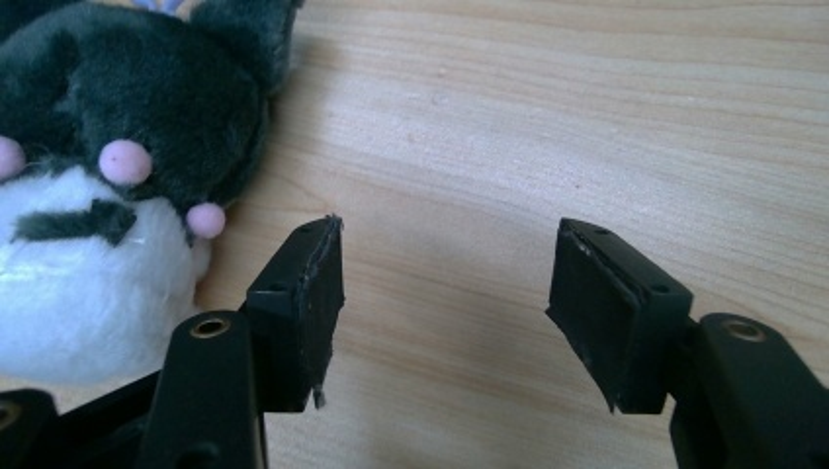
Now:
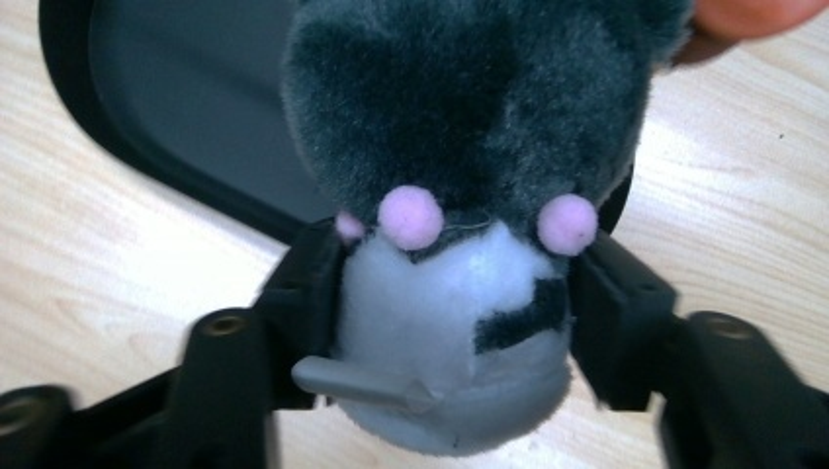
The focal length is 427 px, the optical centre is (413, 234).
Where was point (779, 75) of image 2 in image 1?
out of view
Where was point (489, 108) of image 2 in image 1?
moved
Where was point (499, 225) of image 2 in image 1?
moved
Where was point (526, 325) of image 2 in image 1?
moved
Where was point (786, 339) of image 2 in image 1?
out of view
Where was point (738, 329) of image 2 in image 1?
on the gripper
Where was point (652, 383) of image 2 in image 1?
on the gripper
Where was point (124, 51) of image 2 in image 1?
out of view
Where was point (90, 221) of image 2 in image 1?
out of view
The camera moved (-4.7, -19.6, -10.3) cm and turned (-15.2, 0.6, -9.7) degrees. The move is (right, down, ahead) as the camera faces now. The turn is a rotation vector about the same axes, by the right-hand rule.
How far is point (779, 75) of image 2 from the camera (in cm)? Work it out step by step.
Match in image 1: out of view, so can't triangulate
Depth ≈ 22.1 cm
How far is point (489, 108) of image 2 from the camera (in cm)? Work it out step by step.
Match in image 1: it moved, so can't triangulate
Depth ≈ 6.8 cm
